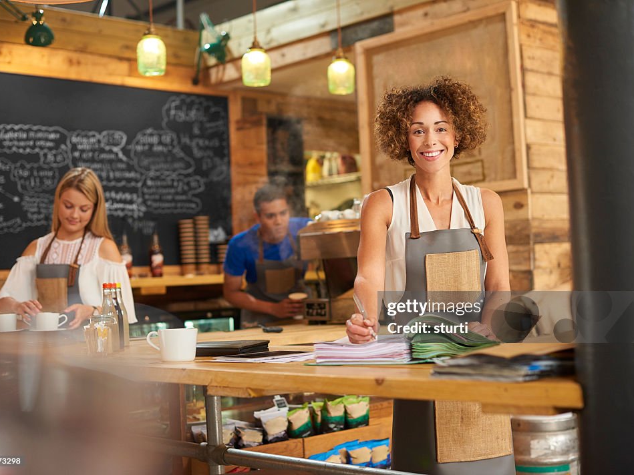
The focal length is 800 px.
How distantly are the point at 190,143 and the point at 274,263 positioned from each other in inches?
105

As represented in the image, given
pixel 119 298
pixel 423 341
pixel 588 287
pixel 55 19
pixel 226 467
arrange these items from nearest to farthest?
pixel 588 287 → pixel 423 341 → pixel 119 298 → pixel 226 467 → pixel 55 19

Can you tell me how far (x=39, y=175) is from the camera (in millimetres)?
6435

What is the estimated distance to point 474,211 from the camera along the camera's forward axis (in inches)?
91.0

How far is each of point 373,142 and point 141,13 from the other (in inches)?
156

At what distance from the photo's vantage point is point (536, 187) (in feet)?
15.5

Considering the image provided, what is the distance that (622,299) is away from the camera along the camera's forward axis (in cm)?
118

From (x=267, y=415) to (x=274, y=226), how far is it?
1.99m

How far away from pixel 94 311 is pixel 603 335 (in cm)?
260

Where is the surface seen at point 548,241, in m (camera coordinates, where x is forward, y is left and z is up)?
(4.76, -1.38, -0.03)

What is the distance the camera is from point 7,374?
4.81ft

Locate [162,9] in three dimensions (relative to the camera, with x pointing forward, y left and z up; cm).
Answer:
(932, 181, 267)

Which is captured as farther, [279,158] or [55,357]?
[279,158]

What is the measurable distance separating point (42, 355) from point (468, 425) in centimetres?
120

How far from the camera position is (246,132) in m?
7.58

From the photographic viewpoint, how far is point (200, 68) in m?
7.35

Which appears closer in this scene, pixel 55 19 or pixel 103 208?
pixel 103 208

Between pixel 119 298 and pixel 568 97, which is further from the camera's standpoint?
pixel 119 298

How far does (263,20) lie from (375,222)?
16.1 ft

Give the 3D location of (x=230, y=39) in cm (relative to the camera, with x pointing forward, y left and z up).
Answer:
(707, 77, 176)

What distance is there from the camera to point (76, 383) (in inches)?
44.7

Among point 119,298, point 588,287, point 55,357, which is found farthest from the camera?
point 119,298

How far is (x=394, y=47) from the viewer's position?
537 cm
